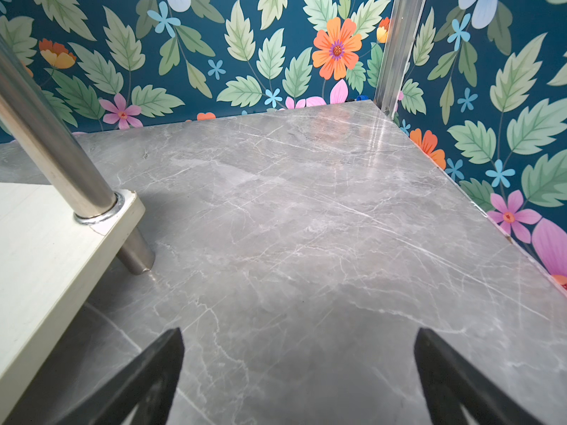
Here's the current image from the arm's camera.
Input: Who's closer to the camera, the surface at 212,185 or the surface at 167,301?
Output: The nearer one is the surface at 167,301.
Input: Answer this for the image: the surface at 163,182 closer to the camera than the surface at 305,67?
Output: Yes.
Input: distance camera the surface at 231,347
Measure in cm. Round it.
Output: About 17 centimetres from the camera.
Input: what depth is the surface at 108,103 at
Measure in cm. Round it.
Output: The camera is 40 centimetres from the surface at 108,103.
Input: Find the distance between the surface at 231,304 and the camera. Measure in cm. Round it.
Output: The camera is 19 centimetres from the surface at 231,304.
